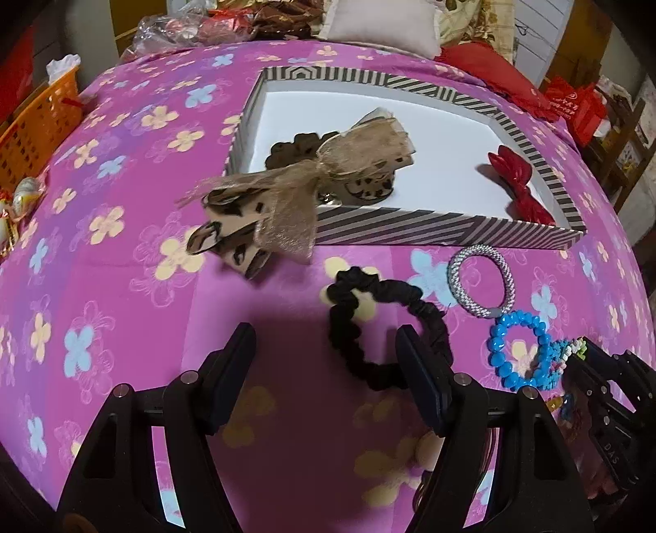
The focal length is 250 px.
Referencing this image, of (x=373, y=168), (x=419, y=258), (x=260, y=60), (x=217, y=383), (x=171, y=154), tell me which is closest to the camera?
(x=217, y=383)

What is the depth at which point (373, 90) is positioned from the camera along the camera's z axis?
0.825ft

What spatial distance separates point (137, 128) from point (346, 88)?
257mm

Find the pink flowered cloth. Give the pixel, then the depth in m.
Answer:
(123, 287), 0.127 m

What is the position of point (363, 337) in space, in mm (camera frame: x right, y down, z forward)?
(21, 37, 130)

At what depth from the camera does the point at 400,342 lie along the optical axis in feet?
0.35

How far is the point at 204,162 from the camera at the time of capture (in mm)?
183

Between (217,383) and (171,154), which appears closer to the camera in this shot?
(217,383)

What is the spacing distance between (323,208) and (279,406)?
99mm

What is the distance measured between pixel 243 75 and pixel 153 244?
12.13 inches

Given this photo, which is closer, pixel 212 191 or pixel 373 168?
pixel 212 191

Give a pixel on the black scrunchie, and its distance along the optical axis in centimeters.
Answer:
(386, 328), 13.3 centimeters

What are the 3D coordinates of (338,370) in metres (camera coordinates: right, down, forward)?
(0.007, 0.052, 0.120)

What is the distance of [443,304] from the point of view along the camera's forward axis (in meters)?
0.14

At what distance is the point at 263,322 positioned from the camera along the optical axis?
0.13 metres

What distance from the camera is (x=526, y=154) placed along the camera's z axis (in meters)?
0.23

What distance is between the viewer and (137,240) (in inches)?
5.66

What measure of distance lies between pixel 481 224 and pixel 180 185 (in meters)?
0.22

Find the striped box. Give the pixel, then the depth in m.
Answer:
(431, 234), 0.146 m

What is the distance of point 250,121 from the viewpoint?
7.08 inches
